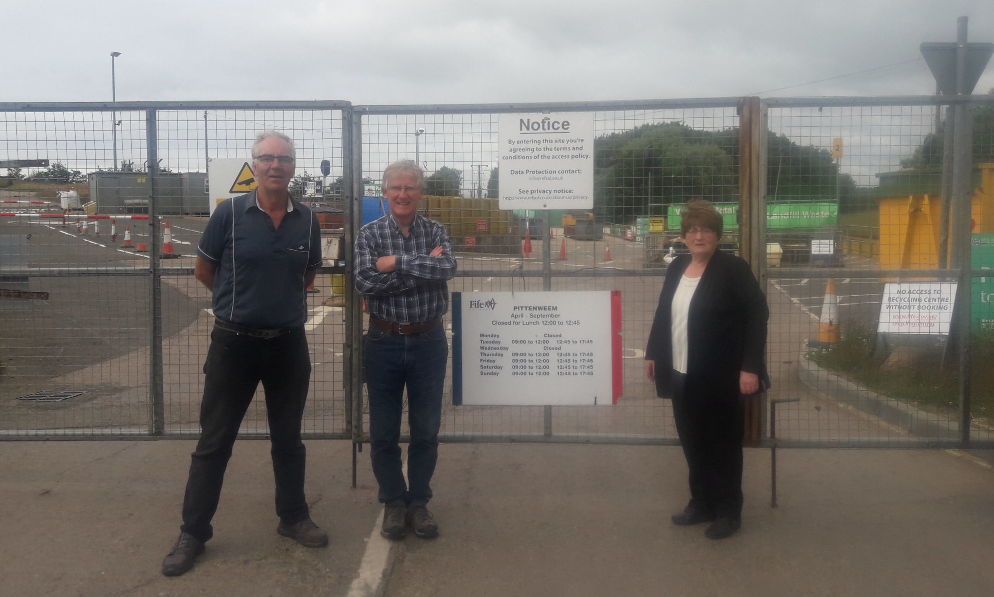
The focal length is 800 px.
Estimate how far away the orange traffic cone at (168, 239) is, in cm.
515.6
